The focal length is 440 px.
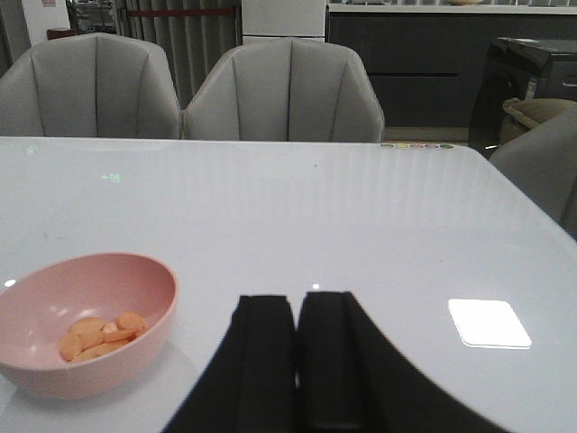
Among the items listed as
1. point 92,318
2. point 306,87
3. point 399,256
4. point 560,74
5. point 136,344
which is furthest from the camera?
point 560,74

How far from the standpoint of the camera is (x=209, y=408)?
0.07 metres

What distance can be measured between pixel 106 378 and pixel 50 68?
1048 mm

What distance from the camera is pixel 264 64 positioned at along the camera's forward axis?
1.11 meters

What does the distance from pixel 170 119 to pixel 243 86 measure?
199 mm

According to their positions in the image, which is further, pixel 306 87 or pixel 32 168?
pixel 306 87

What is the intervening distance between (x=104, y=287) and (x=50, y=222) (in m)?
0.24

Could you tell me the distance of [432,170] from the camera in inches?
29.37

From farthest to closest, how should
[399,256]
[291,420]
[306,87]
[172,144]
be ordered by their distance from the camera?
[306,87] → [172,144] → [399,256] → [291,420]

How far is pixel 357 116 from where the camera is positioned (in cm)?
102.6

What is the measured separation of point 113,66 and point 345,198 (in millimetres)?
790

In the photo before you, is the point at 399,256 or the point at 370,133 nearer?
the point at 399,256

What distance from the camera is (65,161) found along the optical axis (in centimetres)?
76.5

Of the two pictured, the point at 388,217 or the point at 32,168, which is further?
the point at 32,168

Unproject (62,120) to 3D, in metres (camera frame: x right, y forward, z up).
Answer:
(-0.566, 1.136, 0.218)

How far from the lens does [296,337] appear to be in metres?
0.09

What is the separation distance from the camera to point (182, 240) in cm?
52.4

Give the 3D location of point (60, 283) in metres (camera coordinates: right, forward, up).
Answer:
(-0.185, 0.368, -0.064)

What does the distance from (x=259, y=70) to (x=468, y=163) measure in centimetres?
57.1

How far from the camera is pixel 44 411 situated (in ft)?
1.02

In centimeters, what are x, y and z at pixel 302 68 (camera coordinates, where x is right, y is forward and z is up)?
(4.2, 110.8, 34.4)

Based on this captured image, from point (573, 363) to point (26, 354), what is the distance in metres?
0.42

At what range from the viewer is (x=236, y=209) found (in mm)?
600
